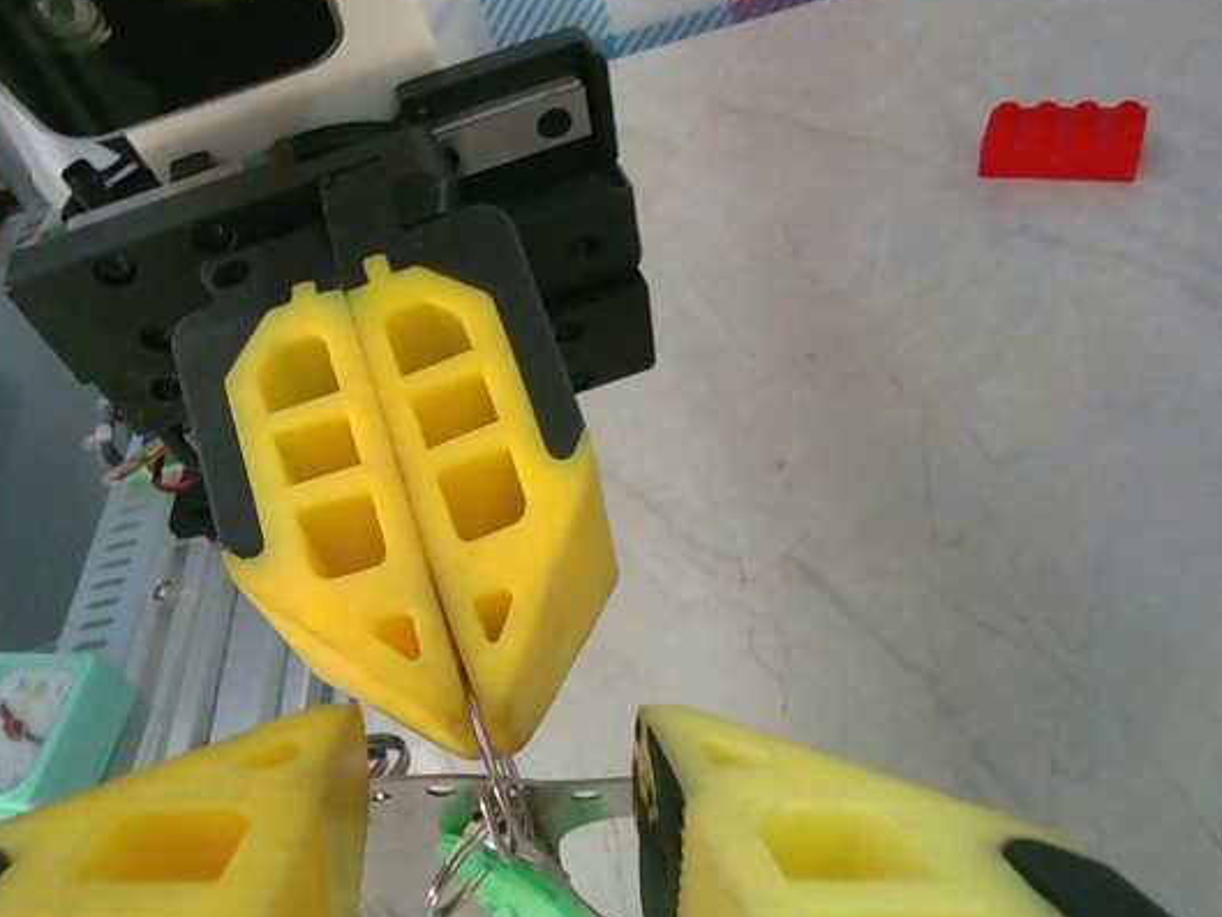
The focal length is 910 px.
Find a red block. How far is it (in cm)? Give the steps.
Pixel: (1089, 142)
Opposite edges: (1063, 107), (1063, 179)
Size in the image = 179 − 107 = 72 px
Physical size ≈ 3.3 cm
Distance from the camera = focal length × physical size ÷ size in the image = 910 × 3.3 ÷ 72 = 41.7 cm
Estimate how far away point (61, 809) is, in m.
0.070
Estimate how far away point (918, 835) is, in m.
0.065
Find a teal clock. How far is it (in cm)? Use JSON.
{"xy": [31, 733], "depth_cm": 34.4}
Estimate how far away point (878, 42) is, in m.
0.544
